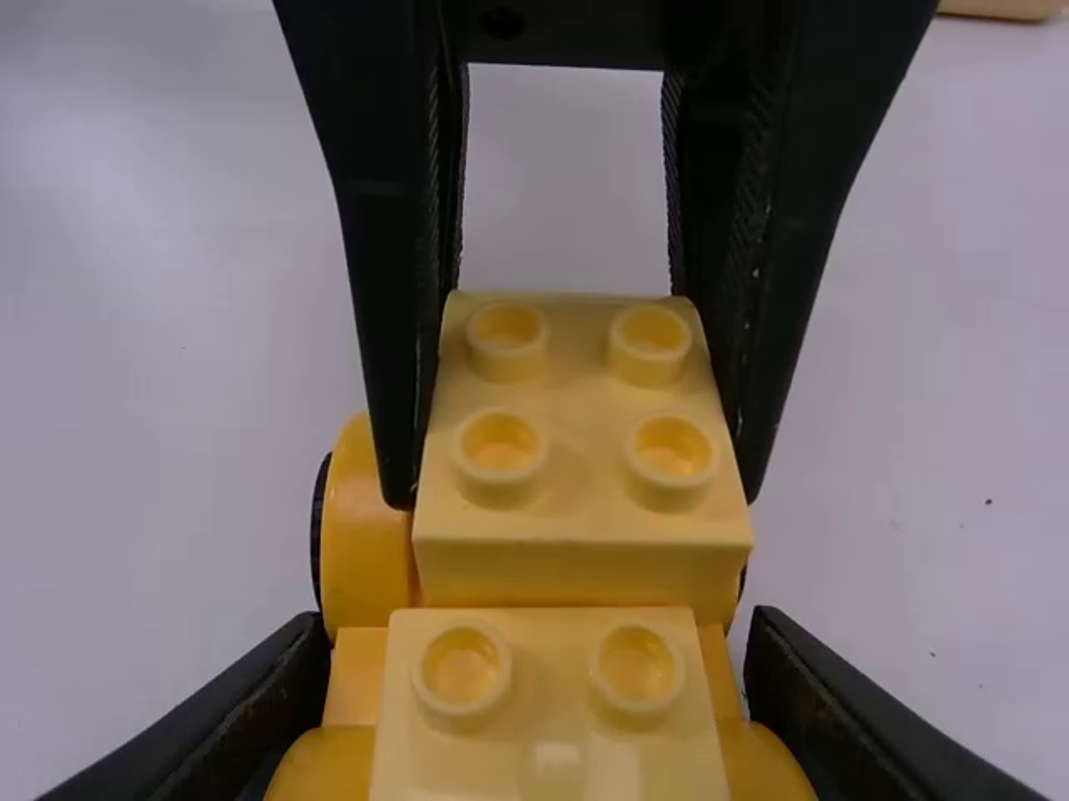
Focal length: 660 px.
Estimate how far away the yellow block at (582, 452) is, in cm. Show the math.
Actual size ≈ 3.5 cm
Edges: (427, 442), (733, 463)
Size in the image = √((733 - 427)² + (463 - 442)²) = 307 px
Depth = focal length · actual size / size in the image = 660 · 3.5 / 307 = 7.5 cm
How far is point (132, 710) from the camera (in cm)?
9.8
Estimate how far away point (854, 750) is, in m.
0.06
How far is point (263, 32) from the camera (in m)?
0.28
